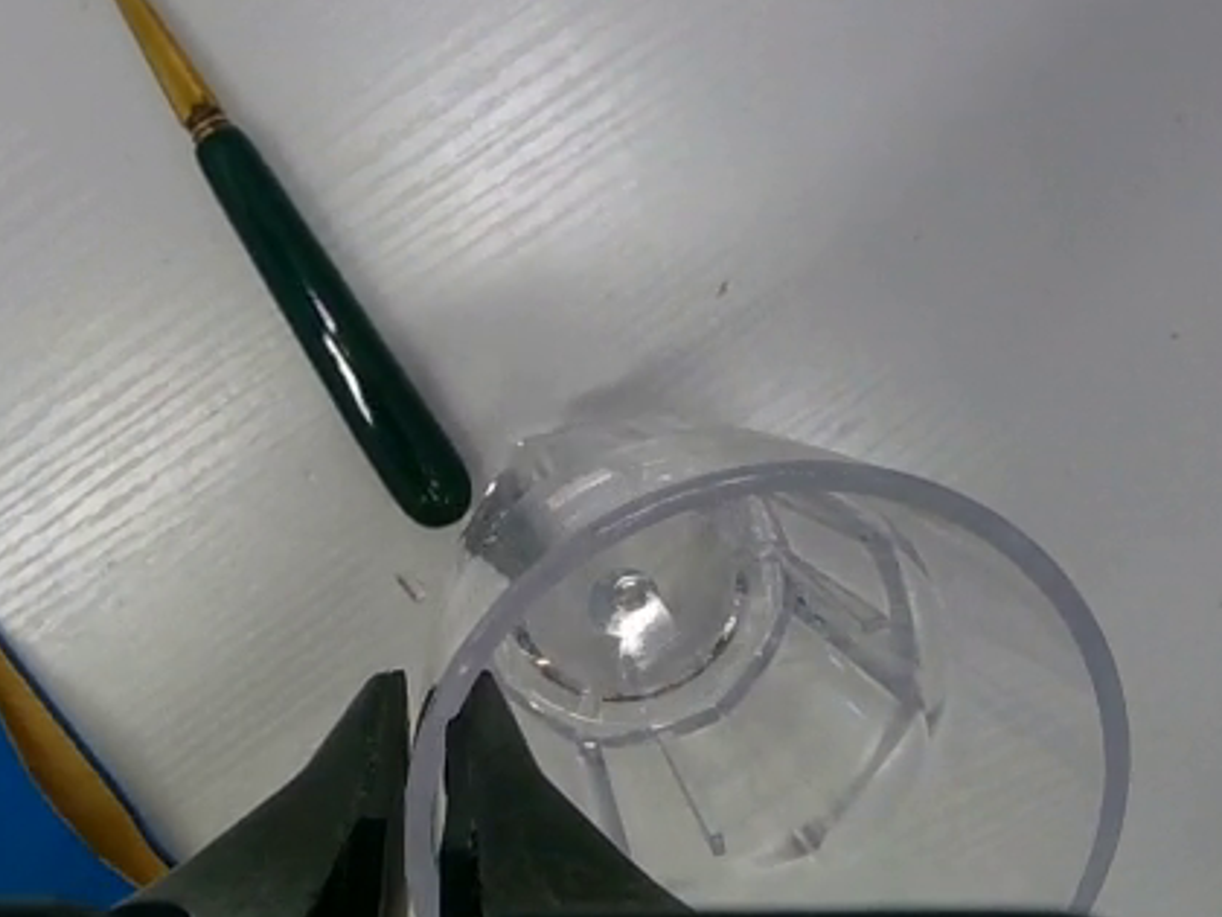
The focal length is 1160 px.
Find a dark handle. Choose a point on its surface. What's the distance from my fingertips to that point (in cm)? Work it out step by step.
Where the fingertips would meet: pixel (436, 696), depth ~ 14.9 cm
Dark handle: pixel (376, 400), depth ~ 21.6 cm
Forward = object depth - fingertip depth = 21.6 - 14.9 = 6.7 cm
Right of the fingertips ~ -1.3 cm
Down from the fingertips ~ -4.7 cm
Straight-line distance = sqrt(forward**2 + right**2 + down**2) = sqrt(6.7**2 + (-1.3)**2 + (-4.7)**2) = 8.3 cm
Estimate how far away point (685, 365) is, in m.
0.222
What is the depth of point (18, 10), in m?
0.208
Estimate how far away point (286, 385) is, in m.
0.223
